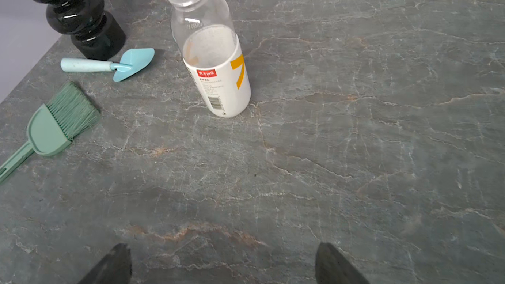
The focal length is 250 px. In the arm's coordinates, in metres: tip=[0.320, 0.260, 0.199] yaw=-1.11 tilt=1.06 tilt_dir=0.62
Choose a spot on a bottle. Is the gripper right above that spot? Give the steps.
Bottle: pixel (203, 32)
Where the gripper would land: (270, 280)
Gap right in the image ≈ -0.033 m
Gap up in the image ≈ 0.190 m
Image right, in the arm's axes = (cos(yaw), sin(yaw)) = (cos(-1.11), sin(-1.11)) = (0.445, -0.896)
Image up, in the arm's axes = (-sin(yaw), cos(yaw)) = (0.896, 0.445)
Move = gap right · image right + gap up · image up = -0.033 · (0.445, -0.896) + 0.190 · (0.896, 0.445) = (0.156, 0.114) m
New position = tip + move = (0.320, 0.260) + (0.156, 0.114) = (0.476, 0.374) m
Distance to move = √(0.156² + 0.114²) = 0.193 m
Lined up (within 0.02 m)? 0.193 ≥ 0.02, so no
